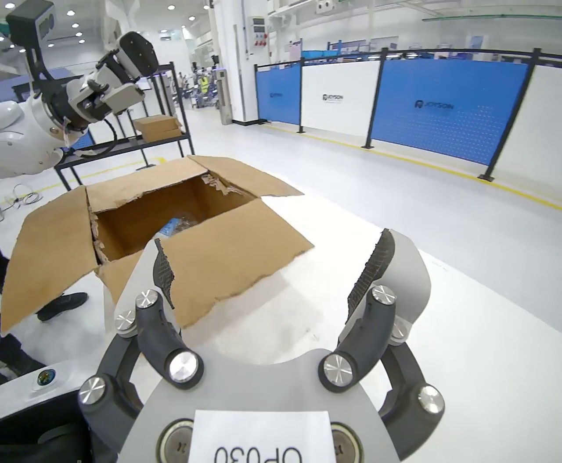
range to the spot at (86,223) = 0.32 meters
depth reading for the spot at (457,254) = 1.21 meters
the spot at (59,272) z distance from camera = 0.25 meters
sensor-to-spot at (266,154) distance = 2.82 meters
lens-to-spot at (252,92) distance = 3.95 meters
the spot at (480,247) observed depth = 1.24 meters
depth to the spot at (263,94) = 3.92 meters
